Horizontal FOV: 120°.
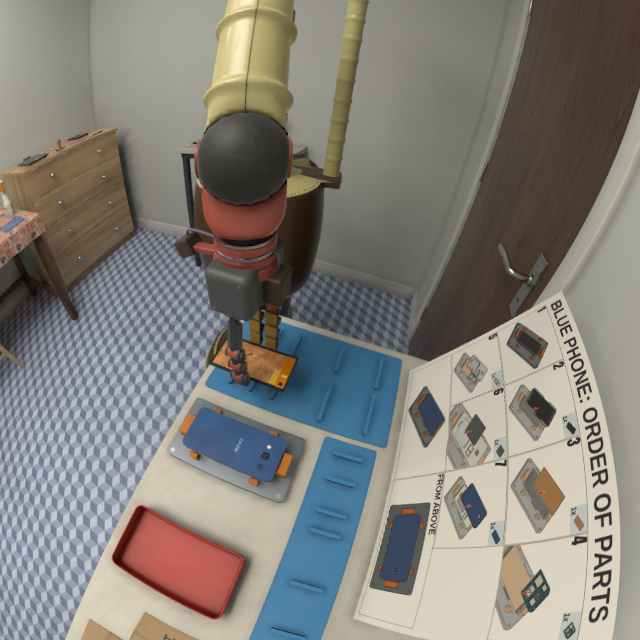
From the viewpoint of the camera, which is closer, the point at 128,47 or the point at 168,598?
the point at 168,598

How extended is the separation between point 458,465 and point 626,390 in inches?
8.94

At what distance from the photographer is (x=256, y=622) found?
239 millimetres

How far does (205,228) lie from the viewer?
2.315 feet

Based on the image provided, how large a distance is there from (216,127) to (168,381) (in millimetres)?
1433

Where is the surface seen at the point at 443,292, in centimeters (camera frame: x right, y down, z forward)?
(54.2, -12.1, 126.5)

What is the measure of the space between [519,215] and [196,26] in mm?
1932

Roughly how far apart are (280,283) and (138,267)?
210.4cm

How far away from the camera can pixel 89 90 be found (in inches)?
55.55

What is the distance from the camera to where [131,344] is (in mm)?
1485

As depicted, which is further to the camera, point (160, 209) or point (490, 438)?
point (160, 209)

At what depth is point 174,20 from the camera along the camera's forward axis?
3.437ft

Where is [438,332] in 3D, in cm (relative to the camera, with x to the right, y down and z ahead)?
(47.7, 5.0, 116.8)

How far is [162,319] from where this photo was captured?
5.376ft

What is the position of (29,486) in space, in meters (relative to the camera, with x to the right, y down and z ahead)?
(-1.372, 0.786, 0.817)

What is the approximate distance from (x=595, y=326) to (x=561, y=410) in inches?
6.11

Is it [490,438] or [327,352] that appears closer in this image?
[490,438]

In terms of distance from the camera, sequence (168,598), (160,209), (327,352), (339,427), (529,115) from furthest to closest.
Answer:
1. (160,209)
2. (529,115)
3. (327,352)
4. (339,427)
5. (168,598)

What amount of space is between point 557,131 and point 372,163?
115.3cm

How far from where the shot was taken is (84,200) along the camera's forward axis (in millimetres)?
1540

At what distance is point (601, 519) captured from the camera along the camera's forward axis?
0.456 ft

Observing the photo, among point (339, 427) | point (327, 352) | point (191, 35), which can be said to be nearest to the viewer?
point (339, 427)

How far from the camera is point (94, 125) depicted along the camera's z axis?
164.6cm
